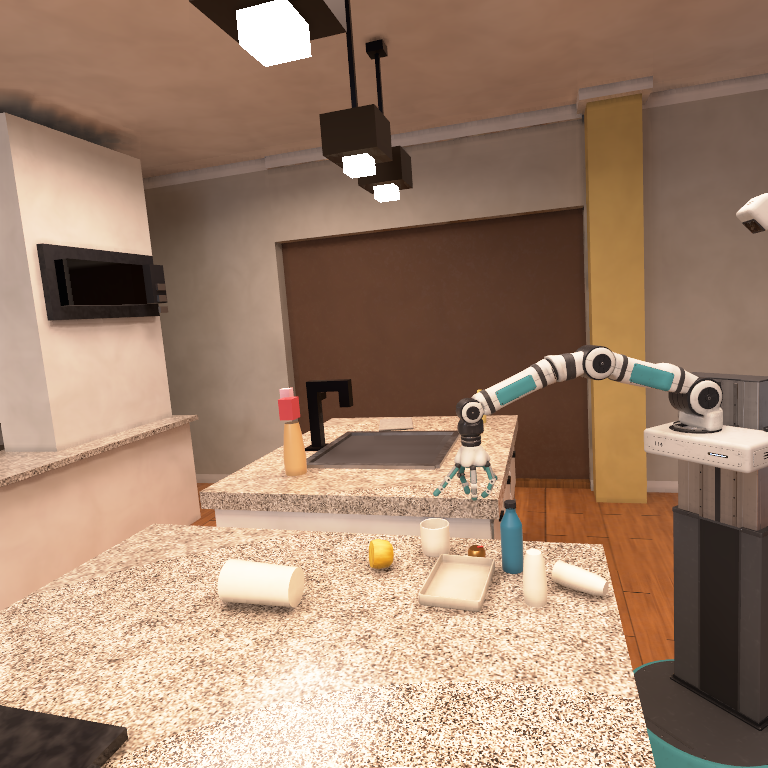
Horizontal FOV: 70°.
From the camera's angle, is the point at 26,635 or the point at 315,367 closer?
the point at 26,635

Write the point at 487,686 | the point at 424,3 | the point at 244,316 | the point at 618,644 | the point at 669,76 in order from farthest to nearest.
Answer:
the point at 244,316
the point at 669,76
the point at 424,3
the point at 618,644
the point at 487,686

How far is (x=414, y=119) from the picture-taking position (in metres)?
4.45

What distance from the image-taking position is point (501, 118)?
4.52 meters

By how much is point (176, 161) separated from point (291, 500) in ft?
13.29

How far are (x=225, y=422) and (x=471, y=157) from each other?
350.3 cm

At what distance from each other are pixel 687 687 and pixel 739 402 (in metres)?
1.06

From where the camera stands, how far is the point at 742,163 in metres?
4.14

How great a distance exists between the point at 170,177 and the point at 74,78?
7.278 feet

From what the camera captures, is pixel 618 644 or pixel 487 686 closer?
pixel 487 686

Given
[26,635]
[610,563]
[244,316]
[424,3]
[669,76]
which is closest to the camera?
[26,635]

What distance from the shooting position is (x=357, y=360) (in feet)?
17.61

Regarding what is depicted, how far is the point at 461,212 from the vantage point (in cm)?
475.9

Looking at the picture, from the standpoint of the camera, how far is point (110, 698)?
3.696 ft

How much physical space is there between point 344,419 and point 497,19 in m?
2.60

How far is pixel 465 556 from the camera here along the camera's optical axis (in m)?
1.58

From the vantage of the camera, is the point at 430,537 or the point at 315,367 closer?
the point at 430,537

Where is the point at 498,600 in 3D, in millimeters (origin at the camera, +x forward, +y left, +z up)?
(1390, -290, -548)

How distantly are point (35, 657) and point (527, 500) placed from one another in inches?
156.29

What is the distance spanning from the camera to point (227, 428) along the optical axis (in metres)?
5.73

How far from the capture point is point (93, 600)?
1546 millimetres

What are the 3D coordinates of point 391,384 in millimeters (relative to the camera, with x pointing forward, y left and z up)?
(5308, -72, -5)

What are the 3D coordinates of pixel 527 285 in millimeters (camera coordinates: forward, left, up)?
(4828, -1262, 866)
